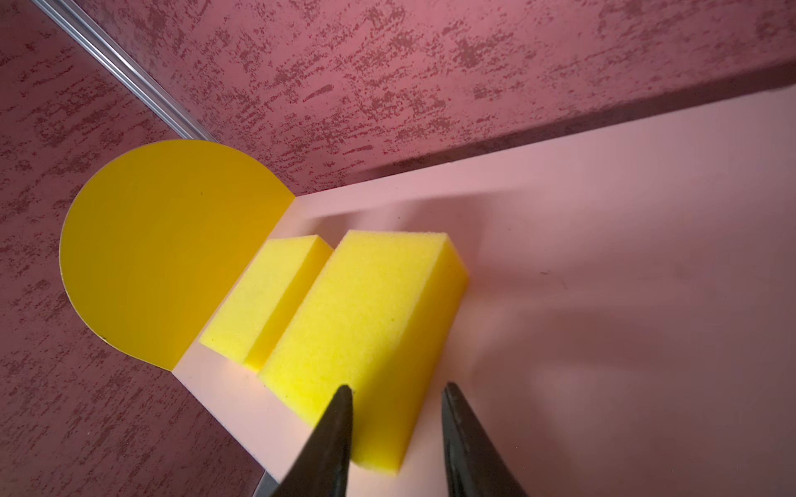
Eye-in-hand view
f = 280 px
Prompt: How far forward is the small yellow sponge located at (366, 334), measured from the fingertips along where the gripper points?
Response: around 25 millimetres

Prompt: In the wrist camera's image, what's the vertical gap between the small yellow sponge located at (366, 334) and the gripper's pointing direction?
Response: up: 4 millimetres

